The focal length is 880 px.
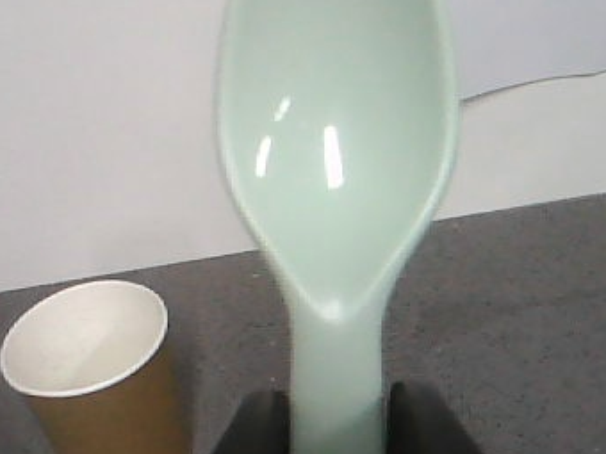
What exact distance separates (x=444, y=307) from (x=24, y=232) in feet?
1.11

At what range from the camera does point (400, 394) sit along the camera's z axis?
0.11 metres

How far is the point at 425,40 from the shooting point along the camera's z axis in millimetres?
138

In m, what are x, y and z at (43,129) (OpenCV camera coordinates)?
(-0.193, -0.073, 0.662)

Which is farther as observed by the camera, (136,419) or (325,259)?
(136,419)

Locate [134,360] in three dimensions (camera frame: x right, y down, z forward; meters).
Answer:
(-0.097, 0.077, 0.509)

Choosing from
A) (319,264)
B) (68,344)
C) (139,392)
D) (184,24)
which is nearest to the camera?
(319,264)

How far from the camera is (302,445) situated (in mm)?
109

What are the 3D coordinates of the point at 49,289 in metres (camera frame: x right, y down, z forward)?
(-0.209, 0.052, 0.735)

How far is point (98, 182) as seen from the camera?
69.3cm

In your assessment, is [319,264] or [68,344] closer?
[319,264]

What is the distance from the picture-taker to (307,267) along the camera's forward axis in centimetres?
11.8

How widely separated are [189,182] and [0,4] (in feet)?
0.62

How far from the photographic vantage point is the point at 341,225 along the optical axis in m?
0.12

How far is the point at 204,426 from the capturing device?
0.58 metres

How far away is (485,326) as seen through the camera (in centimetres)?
62.5

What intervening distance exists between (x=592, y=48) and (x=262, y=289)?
1.030 ft

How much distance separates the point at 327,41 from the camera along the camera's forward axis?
13.8cm

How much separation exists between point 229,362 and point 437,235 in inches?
8.21

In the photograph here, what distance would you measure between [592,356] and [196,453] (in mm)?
269

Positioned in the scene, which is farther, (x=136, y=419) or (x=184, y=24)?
(x=184, y=24)

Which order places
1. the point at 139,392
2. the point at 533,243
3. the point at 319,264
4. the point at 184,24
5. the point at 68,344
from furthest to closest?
the point at 533,243
the point at 184,24
the point at 68,344
the point at 139,392
the point at 319,264

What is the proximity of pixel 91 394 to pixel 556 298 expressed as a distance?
0.35 meters
